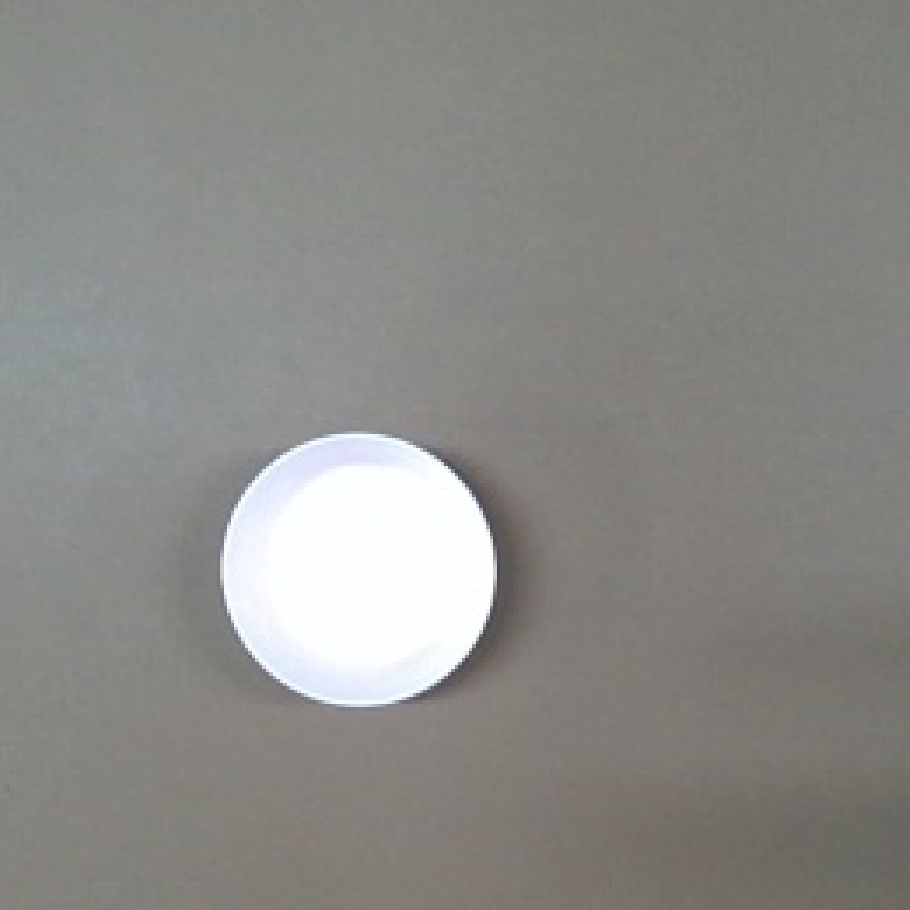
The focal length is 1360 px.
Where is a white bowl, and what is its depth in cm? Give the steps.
Pixel: (358, 547)
Edge pixels: (222, 570), (495, 570)
Apparent size = 495 - 222 = 273 px
Real size: about 12.4 cm
Depth = focal length * real size / apparent size = 1360 * 12.4 / 273 = 61.8 cm
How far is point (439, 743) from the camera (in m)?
0.646
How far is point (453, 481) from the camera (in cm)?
59.3
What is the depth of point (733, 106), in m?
0.604
